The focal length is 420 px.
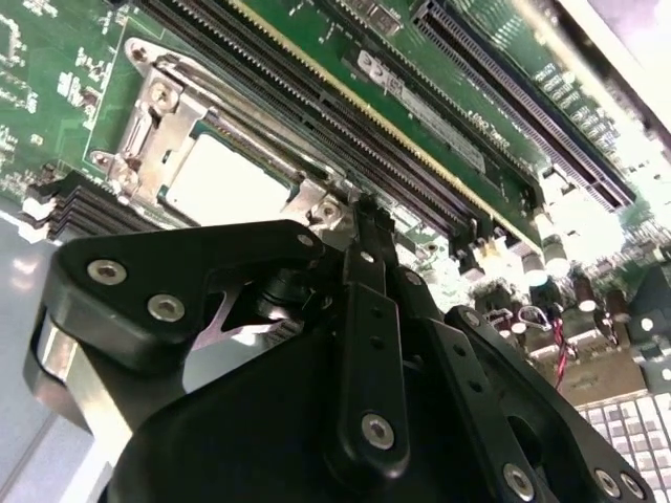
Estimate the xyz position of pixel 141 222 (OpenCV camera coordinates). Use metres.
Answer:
(-0.084, -0.012, 0.180)

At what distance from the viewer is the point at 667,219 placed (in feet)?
0.465

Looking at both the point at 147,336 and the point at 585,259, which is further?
the point at 585,259

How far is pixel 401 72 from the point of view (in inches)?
4.65

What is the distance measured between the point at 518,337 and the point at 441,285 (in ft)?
0.152

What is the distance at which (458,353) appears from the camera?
0.301 ft

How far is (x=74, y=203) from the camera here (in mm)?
183

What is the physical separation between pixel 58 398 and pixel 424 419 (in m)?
0.070

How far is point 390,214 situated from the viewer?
0.533 feet

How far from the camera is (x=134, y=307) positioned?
2.72 inches

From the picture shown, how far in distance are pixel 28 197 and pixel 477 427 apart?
18.8 centimetres

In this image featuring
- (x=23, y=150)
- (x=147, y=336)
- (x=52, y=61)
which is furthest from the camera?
(x=23, y=150)

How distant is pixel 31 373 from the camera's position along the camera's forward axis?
78 mm

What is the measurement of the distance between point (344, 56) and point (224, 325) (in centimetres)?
7.2

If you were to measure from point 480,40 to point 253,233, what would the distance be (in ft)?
0.250

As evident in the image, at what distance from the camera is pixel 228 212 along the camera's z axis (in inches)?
6.53

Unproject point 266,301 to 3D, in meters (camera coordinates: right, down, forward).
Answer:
(-0.018, 0.014, 0.108)

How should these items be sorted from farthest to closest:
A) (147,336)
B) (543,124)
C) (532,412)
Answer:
(543,124) > (532,412) > (147,336)

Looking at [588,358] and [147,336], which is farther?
[588,358]

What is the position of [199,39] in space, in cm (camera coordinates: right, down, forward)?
(-4.0, -6.2, 12.2)

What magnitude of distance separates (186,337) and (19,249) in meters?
0.175

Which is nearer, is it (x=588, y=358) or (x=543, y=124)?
(x=543, y=124)

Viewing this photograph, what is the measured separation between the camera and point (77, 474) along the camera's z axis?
167 millimetres
